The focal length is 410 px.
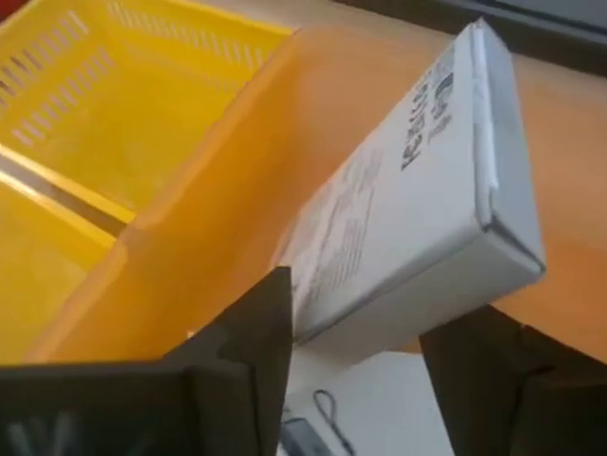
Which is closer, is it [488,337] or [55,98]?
[488,337]

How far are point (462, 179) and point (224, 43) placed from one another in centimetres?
18.6

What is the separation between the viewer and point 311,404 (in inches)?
6.09

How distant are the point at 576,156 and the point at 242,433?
21.3cm

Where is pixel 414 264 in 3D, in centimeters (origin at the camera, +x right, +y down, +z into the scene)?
(1.8, 0.6, 6.6)

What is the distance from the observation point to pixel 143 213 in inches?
6.32

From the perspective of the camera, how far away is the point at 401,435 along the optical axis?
0.474ft

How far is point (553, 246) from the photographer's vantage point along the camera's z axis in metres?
0.179

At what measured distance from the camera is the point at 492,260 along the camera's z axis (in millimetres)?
60

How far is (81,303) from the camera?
0.479 feet

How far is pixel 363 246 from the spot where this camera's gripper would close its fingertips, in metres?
0.027

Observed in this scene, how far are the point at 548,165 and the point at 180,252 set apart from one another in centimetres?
18.1

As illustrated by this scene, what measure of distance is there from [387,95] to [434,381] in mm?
148

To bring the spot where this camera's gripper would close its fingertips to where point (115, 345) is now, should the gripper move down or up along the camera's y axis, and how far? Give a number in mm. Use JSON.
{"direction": "down", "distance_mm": 25}

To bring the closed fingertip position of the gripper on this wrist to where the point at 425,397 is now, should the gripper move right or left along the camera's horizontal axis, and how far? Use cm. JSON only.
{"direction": "right", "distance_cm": 2.9}

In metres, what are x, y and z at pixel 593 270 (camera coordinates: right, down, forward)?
(0.126, 0.018, 0.170)

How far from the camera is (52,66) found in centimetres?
24.5

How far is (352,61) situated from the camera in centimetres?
19.2

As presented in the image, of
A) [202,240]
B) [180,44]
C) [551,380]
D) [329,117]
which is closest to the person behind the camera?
[551,380]

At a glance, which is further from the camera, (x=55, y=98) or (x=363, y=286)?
(x=55, y=98)

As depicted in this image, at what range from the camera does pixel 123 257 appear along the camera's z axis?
15.2cm

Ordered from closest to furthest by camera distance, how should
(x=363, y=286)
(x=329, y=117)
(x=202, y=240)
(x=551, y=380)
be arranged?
(x=551, y=380) < (x=363, y=286) < (x=202, y=240) < (x=329, y=117)

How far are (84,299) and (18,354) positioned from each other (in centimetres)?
8.5

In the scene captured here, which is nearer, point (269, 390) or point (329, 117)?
point (269, 390)

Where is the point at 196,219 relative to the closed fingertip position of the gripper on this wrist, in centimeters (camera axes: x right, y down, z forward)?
(-6.0, -2.2, 6.2)

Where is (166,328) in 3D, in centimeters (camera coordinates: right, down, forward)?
(-5.6, 4.1, 17.2)

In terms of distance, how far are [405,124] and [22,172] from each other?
16.1 cm
